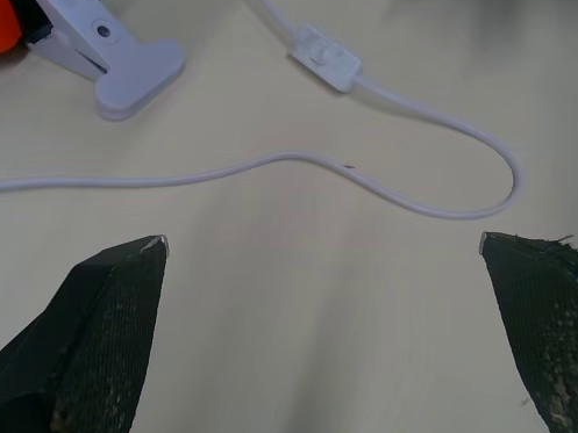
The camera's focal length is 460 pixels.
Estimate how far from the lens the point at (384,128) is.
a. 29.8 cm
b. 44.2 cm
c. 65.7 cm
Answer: a
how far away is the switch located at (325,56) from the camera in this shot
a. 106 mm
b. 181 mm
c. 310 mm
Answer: c
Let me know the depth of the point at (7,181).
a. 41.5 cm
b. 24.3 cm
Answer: b
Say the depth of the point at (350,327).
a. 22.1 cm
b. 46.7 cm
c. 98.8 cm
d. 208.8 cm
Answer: a
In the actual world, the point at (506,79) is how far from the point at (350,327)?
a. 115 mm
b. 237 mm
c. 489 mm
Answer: b
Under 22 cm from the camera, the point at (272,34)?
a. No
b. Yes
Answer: a
